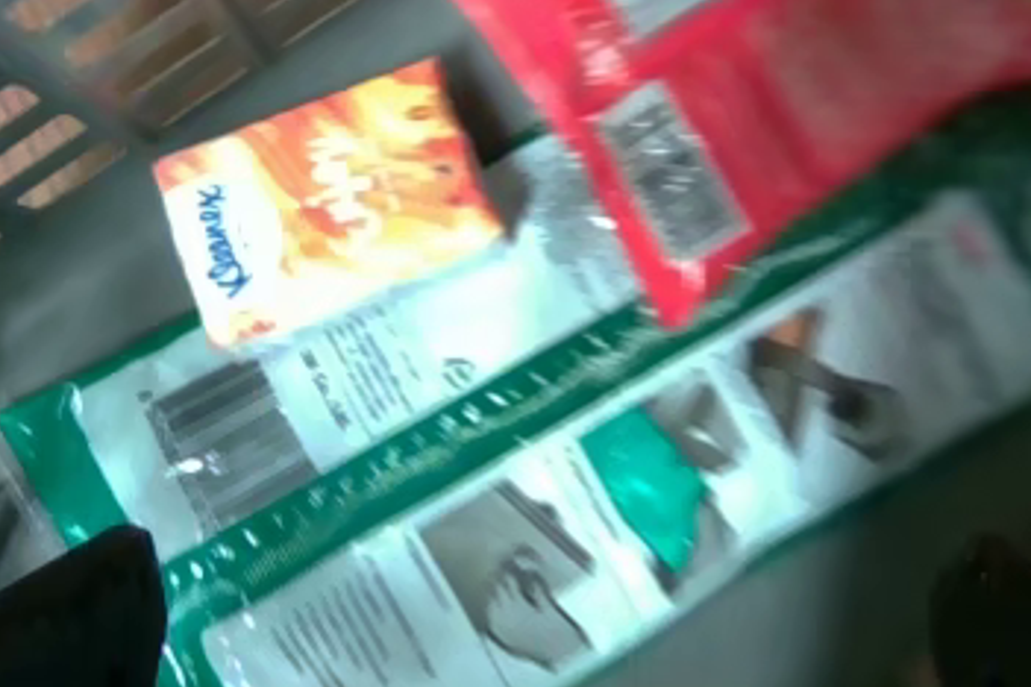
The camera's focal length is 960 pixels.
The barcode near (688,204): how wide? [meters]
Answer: That'd be about 0.020 meters.
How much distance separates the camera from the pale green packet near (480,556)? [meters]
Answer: Roughly 0.249 meters from the viewpoint.
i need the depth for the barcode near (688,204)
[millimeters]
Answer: Estimated at 238 millimeters.
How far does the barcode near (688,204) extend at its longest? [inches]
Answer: I make the barcode near (688,204) about 1.7 inches.
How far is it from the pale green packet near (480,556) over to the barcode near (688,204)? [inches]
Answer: Around 4.2 inches.
